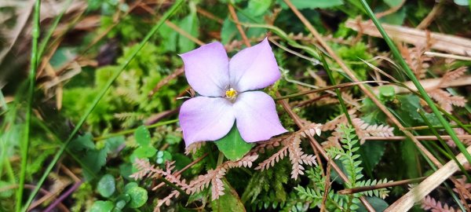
Check whether the purple flower at x=230, y=93 measures more than 7.2 cm from side to side. True or false?
Answer:
False.
Width of the flower petal at x=206, y=118 please.
Answer:
1.3 cm.
Measure the straight-line distance from the brown dried fern frond at x=218, y=177 to the dry brown grass stem at x=380, y=186.
Answer:
3.8 cm.
How far is the purple flower at x=230, y=93 away from the flower petal at x=206, y=118?
Answer:
1.0 cm.
What's the biggest dimension of the dry brown grass stem at x=380, y=186?
Answer:
2.1 cm.
the depth at the flower petal at x=206, y=118?
Answer:
14.6 cm.
